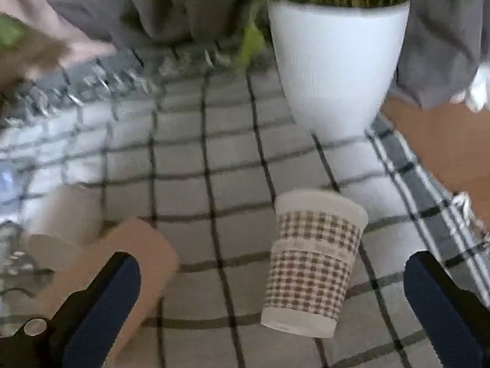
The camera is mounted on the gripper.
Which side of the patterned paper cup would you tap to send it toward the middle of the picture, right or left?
right
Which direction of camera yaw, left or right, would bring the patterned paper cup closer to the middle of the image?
right
